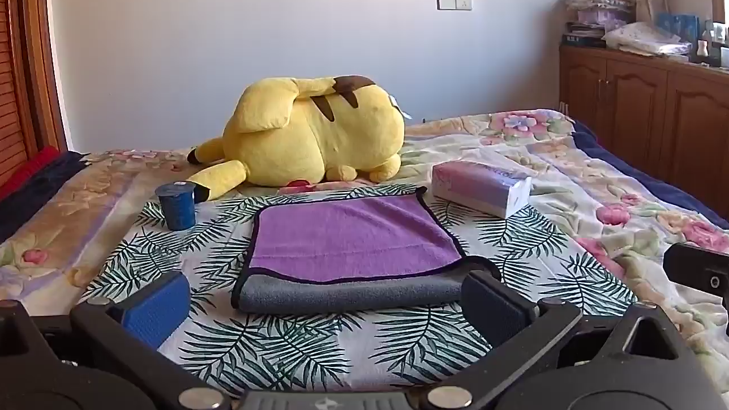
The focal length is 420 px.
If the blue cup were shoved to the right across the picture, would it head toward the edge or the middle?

The middle

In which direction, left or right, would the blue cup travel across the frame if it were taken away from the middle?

Left

